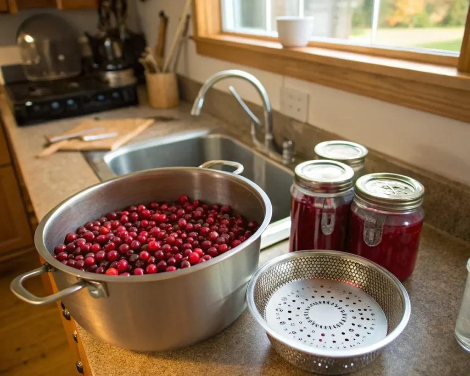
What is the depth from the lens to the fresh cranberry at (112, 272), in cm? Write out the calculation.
Opposite edges: (105, 272), (118, 272)
Real size across the view ≈ 2.1 cm
Size in pixels = 118 - 105 = 13 px
Focal length ≈ 400 px
Distance from the camera = focal length · real size / size in pixels = 400 · 2.1 / 13 = 64.6 cm
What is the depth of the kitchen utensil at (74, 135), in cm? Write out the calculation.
Opposite edges: (46, 140), (103, 128)
Real size across the view ≈ 21.5 cm
Size in pixels = √((103 - 46)² + (140 - 128)²) = 58 px
Distance from the camera = focal length · real size / size in pixels = 400 · 21.5 / 58 = 148.3 cm
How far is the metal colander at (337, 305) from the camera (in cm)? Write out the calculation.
Opposite edges: (247, 306), (411, 306)
Real size across the view ≈ 26.5 cm
Size in pixels = 411 - 247 = 164 px
Distance from the camera = focal length · real size / size in pixels = 400 · 26.5 / 164 = 64.6 cm
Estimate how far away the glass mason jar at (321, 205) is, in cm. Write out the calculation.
Opposite edges: (321, 159), (321, 249)
Real size across the view ≈ 16.7 cm
Size in pixels = 249 - 159 = 90 px
Distance from the camera = focal length · real size / size in pixels = 400 · 16.7 / 90 = 74.2 cm
